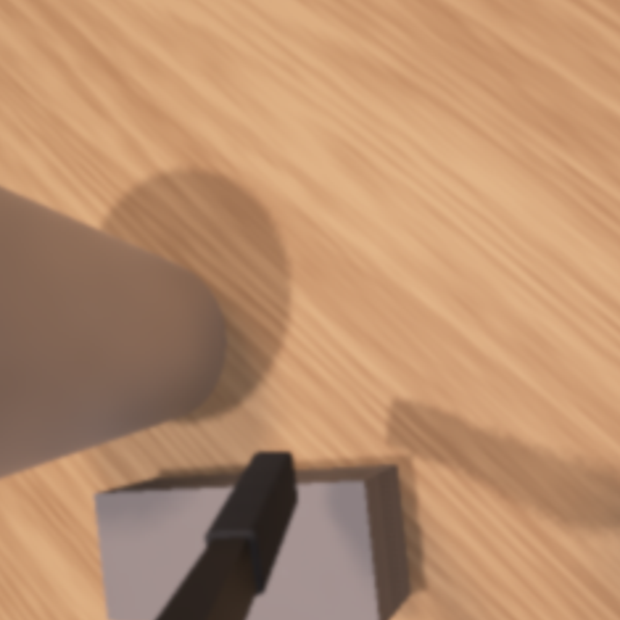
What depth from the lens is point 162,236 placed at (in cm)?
24.5

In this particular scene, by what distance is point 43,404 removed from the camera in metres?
0.151

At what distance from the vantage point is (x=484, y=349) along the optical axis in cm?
17.8

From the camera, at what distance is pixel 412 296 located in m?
0.191

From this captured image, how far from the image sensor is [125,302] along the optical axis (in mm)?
177

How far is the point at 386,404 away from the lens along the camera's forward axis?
0.192m
